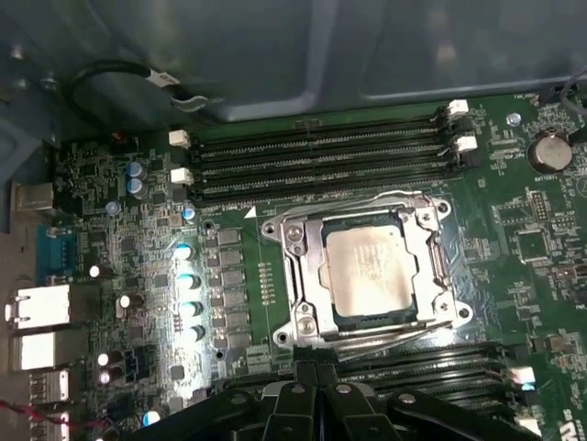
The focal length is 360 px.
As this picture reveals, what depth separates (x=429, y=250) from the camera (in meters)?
0.189

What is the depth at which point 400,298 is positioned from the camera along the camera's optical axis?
18.3cm

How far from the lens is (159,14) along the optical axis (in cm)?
13.0

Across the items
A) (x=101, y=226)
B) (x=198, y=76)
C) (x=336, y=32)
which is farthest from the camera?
(x=101, y=226)

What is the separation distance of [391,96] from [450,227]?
80 millimetres

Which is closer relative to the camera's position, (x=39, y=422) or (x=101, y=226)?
(x=39, y=422)

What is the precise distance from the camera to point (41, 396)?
0.537ft

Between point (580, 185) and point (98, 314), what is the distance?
27.2 centimetres

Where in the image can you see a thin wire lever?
(395, 193)

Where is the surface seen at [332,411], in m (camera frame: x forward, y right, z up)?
(0.101, 0.011, -0.052)

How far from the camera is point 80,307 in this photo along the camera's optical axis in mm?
167

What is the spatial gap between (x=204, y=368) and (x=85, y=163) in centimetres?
13.0

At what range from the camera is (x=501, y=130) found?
0.209 m

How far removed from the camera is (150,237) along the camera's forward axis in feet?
0.636

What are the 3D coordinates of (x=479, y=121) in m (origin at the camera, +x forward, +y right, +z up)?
(0.210, 0.108, 0.060)

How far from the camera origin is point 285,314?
0.187 m

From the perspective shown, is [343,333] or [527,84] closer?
[343,333]

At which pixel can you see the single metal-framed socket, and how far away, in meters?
[303,276], 0.186 meters

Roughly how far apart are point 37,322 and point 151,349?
0.052 meters

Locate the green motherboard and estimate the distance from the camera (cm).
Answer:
[514, 239], 19.7 cm
